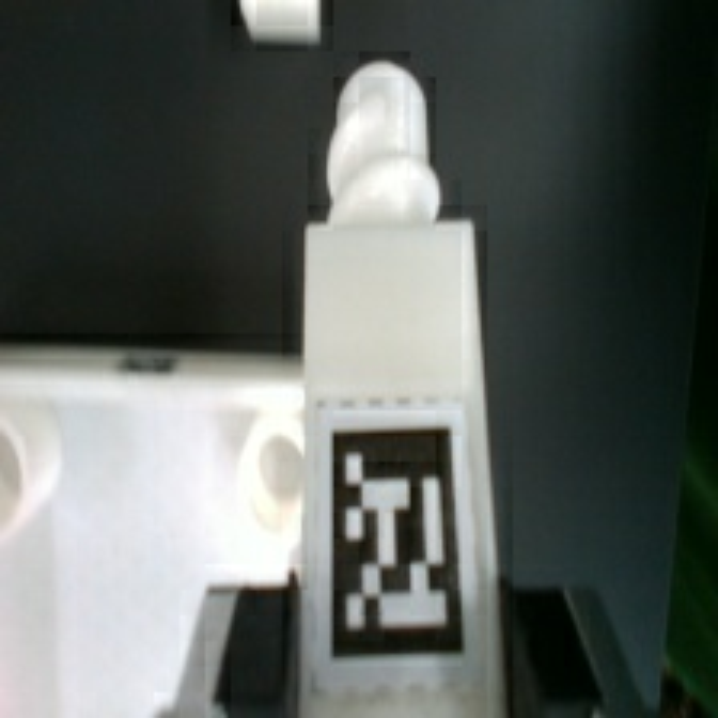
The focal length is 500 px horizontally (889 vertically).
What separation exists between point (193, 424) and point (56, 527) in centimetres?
6.7

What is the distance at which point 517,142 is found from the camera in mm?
236

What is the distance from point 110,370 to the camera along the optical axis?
0.214m

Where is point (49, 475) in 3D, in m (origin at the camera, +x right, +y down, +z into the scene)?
(-0.140, 0.031, 0.226)

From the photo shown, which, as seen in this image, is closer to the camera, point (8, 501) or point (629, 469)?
point (8, 501)

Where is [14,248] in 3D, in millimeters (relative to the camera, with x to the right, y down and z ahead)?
(-153, -26, 222)

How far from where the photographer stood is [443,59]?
0.230 metres

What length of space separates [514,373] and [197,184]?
0.509ft

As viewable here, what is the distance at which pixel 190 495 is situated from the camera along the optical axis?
23.5cm

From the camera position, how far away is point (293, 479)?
0.228 meters

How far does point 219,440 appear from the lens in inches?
9.20

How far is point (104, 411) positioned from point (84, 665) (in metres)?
0.069

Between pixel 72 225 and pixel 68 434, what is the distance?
5.2 centimetres

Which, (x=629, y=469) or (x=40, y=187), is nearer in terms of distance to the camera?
(x=40, y=187)

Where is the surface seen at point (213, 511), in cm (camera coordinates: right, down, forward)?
(-7.0, 4.1, 23.6)

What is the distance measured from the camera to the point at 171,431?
0.231 metres

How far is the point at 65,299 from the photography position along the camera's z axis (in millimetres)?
225

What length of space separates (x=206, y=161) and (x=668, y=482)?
239mm

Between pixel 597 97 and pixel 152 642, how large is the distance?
25.3 cm

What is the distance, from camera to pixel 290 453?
0.228 metres
